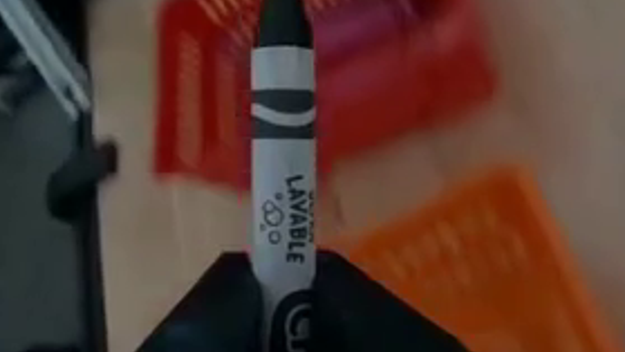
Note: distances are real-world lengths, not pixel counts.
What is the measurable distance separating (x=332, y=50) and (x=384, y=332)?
29.0 centimetres

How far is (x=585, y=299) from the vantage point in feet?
0.652

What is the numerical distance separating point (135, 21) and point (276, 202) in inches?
16.43

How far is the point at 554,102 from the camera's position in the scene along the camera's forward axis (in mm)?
288

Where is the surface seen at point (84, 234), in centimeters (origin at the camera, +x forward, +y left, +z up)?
(42.2, 13.6, -3.5)

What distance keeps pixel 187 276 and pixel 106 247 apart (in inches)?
2.81

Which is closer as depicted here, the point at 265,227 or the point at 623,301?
the point at 265,227

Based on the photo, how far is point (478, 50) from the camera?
0.915ft

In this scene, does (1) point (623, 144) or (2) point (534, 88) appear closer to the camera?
(1) point (623, 144)

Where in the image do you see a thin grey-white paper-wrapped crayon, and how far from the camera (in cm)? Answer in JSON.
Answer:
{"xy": [278, 169], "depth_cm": 9.0}

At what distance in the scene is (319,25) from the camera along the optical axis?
368mm

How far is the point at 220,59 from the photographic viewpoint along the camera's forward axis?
380 mm

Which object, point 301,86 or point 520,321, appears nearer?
point 301,86

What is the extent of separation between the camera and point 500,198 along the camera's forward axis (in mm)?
236

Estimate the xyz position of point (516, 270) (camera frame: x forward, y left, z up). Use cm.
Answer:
(26.7, -6.9, -3.3)

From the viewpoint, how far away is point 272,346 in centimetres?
8.9

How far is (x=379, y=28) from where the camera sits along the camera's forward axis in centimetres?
34.6
